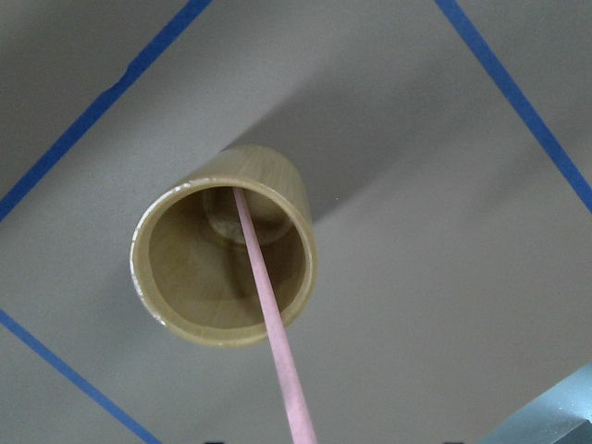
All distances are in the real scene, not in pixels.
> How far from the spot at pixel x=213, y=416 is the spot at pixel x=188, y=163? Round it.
That's roughly 22 cm.
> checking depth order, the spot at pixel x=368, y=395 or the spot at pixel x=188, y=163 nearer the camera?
The spot at pixel x=188, y=163 is nearer the lens.
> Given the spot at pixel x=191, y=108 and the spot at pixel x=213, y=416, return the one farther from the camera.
My answer is the spot at pixel x=213, y=416.
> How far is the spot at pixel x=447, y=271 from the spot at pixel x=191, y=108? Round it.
Roughly 22 cm in a straight line.
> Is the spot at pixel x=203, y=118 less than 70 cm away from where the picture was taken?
Yes.
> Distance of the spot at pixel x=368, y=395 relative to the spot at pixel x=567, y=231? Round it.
Looks like 20 cm.
